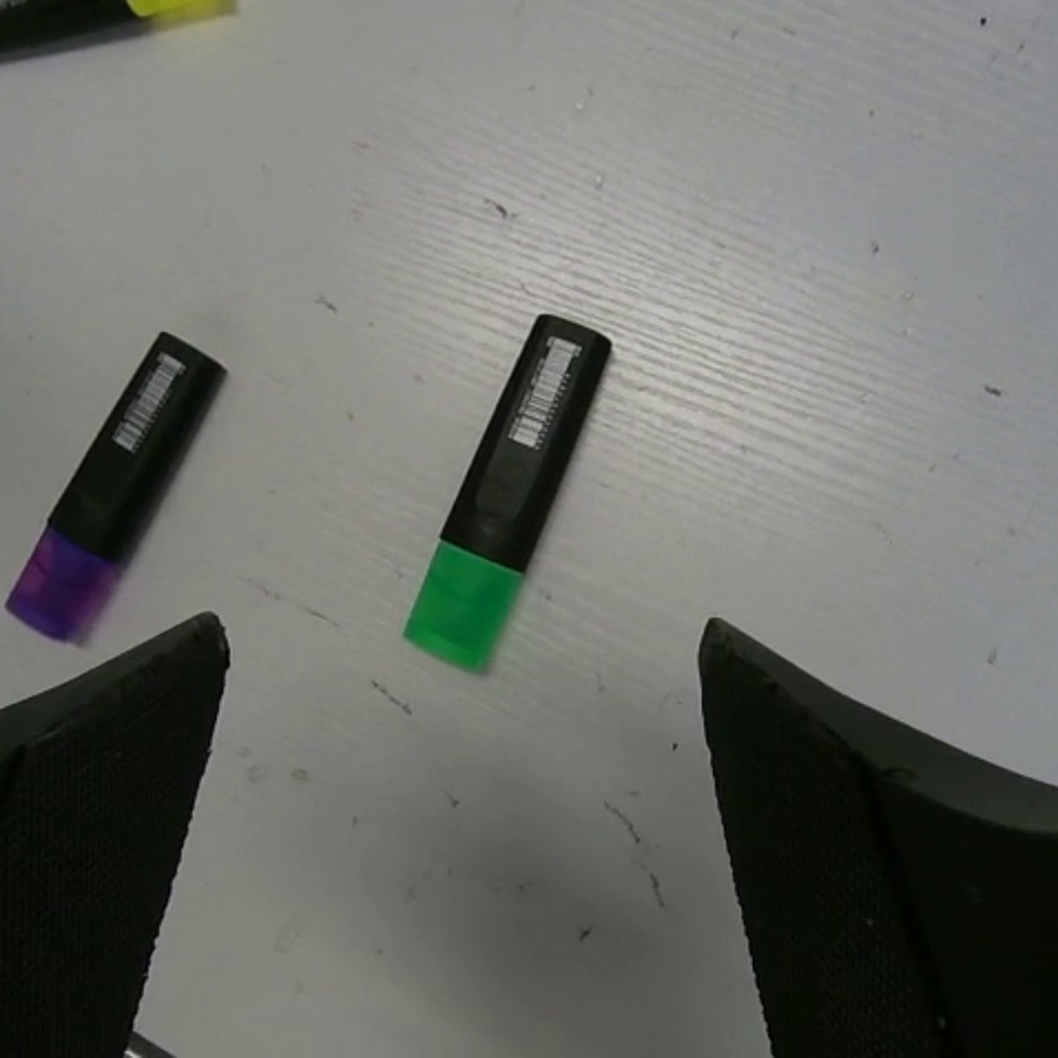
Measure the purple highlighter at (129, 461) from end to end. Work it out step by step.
Real size: about 10.4 cm
Endpoints: (39, 632), (190, 348)
Apparent size = sqrt((190 - 39)^2 + (632 - 348)^2) = 322 px
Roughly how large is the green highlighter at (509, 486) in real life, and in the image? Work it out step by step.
Real size: about 10.4 cm
Endpoints: (442, 657), (574, 324)
Apparent size = sqrt((574 - 442)^2 + (657 - 324)^2) = 358 px
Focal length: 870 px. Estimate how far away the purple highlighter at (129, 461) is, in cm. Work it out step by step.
Depth = focal length * real size / apparent size = 870 * 10.4 / 322 = 28.1 cm
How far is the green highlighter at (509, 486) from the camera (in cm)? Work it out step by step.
Depth = focal length * real size / apparent size = 870 * 10.4 / 358 = 25.3 cm
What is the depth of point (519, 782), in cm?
26.3
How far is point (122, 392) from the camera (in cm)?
27.7
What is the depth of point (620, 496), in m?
0.258
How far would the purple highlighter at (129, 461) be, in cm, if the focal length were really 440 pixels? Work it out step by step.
Depth = focal length * real size / apparent size = 440 * 10.4 / 322 = 14.2 cm
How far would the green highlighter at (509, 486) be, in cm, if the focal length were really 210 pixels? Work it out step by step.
Depth = focal length * real size / apparent size = 210 * 10.4 / 358 = 6.1 cm
